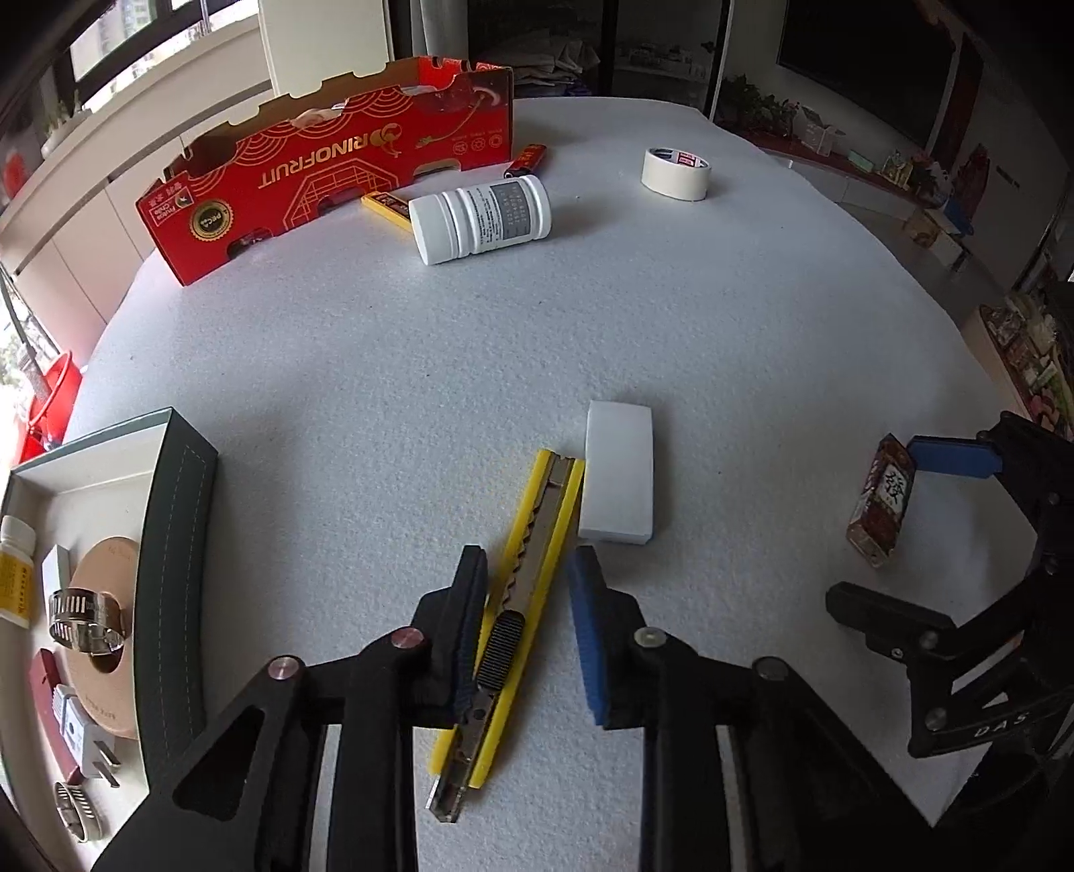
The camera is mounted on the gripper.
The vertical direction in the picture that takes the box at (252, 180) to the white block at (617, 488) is down.
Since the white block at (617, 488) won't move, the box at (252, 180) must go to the right in the image to meet it.
